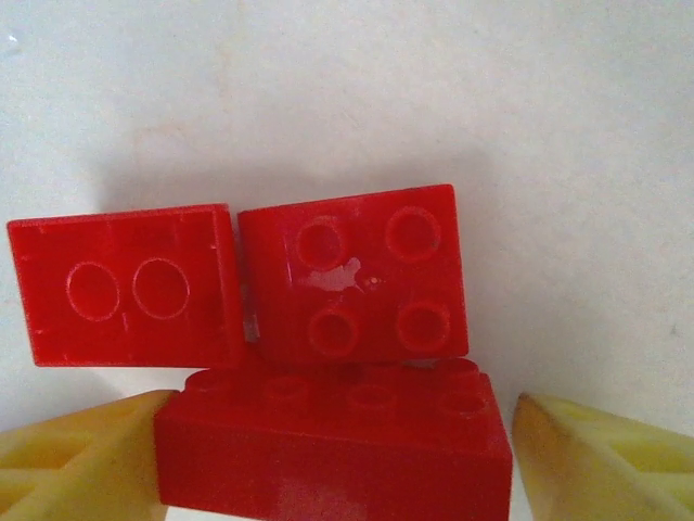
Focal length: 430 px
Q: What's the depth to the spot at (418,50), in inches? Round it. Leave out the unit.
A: 3
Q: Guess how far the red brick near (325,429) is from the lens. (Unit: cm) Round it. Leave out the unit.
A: 7
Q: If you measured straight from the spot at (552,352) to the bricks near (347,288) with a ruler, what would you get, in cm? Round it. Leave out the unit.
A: 5
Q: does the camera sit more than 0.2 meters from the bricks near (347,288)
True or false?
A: False
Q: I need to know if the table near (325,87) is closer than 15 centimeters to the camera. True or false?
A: True
